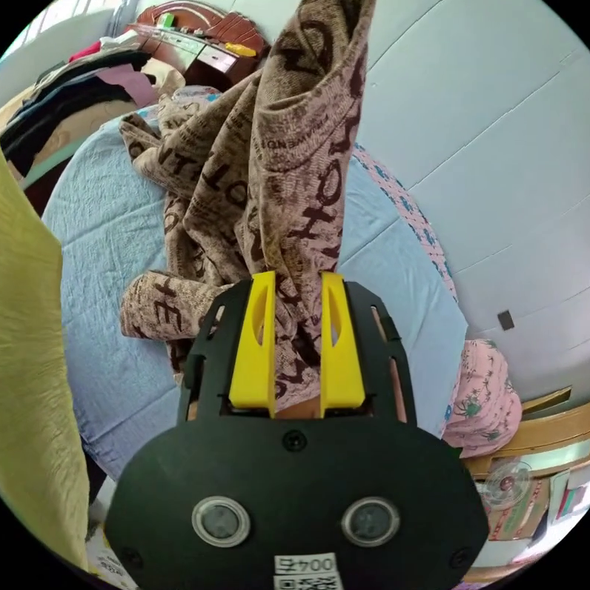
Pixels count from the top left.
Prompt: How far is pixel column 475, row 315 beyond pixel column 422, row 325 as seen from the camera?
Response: 52 cm.

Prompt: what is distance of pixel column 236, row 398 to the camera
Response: Around 6 cm.

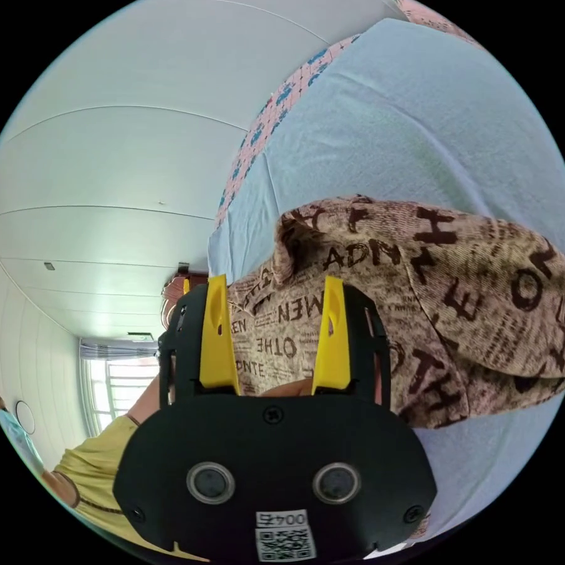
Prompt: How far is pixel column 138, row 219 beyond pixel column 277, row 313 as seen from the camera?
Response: 49 cm.

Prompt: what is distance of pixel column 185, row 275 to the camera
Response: Around 134 cm.

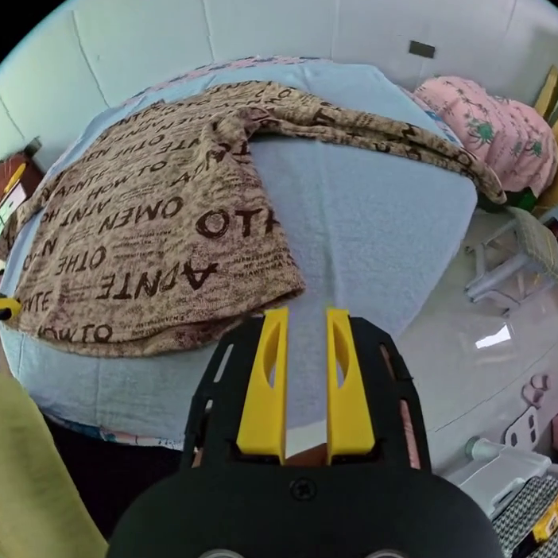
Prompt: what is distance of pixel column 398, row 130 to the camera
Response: Around 30 cm.

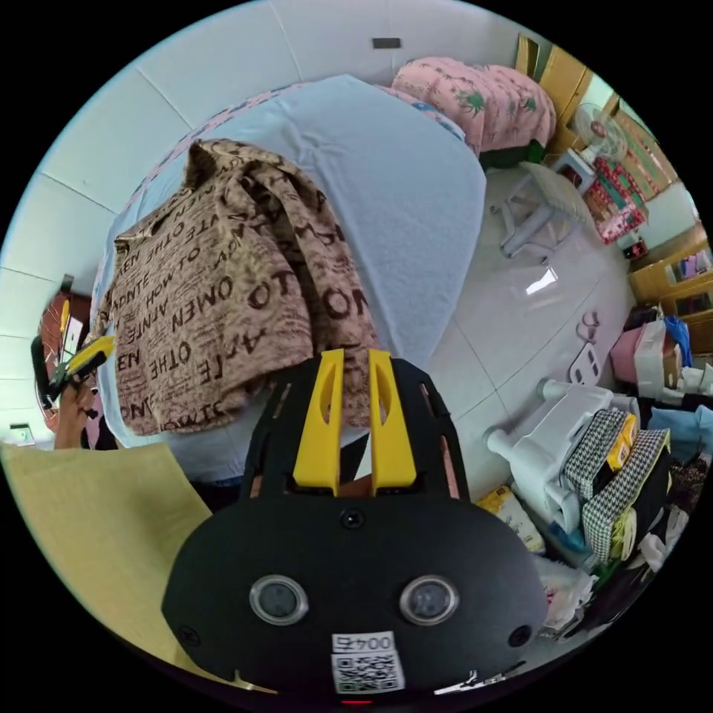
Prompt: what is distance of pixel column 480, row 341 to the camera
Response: Around 102 cm.

